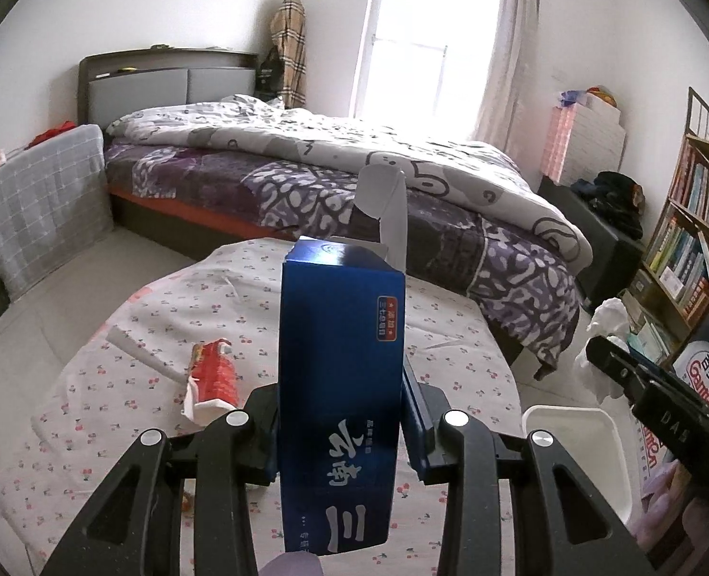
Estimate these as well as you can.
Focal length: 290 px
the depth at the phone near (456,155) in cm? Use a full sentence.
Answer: I don't see a phone.
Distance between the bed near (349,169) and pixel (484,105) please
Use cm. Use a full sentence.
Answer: As the crow flies, the bed near (349,169) to pixel (484,105) is 192.4 cm.
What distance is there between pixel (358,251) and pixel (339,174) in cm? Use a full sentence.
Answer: Pixel (339,174) lies at a distance from pixel (358,251) of about 64.9 cm.
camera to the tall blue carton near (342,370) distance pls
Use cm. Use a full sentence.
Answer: Along the camera's viewing axis, the tall blue carton near (342,370) is 8.6 cm out.
